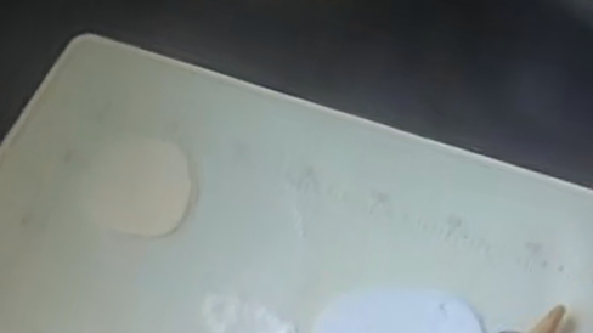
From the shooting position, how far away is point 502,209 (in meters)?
0.560

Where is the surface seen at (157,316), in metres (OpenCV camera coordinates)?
(-0.082, 0.089, 0.548)

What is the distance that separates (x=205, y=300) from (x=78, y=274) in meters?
0.081

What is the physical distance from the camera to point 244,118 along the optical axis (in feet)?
2.010

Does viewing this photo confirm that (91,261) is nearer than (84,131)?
Yes

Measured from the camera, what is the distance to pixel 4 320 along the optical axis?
1.810 ft

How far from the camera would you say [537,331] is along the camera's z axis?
511mm

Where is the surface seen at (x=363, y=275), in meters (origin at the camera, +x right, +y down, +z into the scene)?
(0.040, 0.065, 0.545)

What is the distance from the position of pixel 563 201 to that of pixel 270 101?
201 millimetres

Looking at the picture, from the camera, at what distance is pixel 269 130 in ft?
1.981

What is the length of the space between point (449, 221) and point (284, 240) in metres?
0.101

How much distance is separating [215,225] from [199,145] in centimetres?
6.1

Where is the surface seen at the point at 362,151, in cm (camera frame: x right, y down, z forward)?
(4.2, -1.0, 58.7)

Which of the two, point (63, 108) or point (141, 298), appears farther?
point (63, 108)

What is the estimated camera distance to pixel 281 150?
594mm

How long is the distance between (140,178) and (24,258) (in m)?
0.087

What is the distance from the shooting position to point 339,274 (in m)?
0.546

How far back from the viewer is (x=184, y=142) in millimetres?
611

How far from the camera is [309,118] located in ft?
1.994

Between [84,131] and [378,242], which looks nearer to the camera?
[378,242]

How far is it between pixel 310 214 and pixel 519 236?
128 mm
